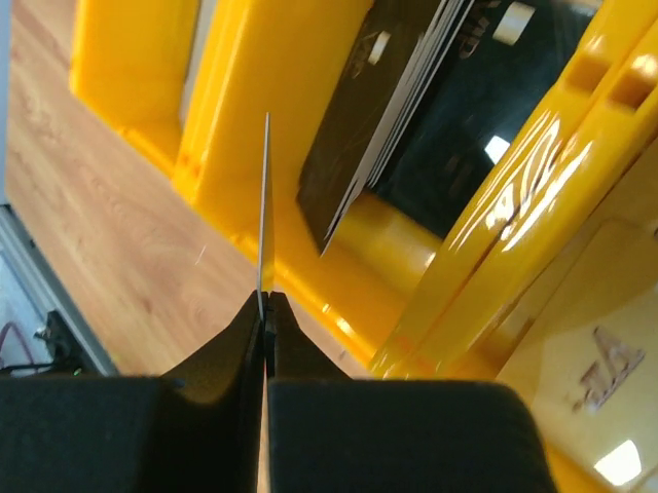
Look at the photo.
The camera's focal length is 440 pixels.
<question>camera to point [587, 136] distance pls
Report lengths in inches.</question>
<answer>4.0 inches</answer>
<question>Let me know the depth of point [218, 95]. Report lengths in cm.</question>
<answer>16.8 centimetres</answer>
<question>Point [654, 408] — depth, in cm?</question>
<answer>15.7 centimetres</answer>
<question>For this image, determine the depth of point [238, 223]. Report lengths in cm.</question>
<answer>22.1 centimetres</answer>
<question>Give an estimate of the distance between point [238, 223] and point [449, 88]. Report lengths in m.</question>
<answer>0.115 metres</answer>
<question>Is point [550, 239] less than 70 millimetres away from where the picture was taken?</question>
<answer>No</answer>
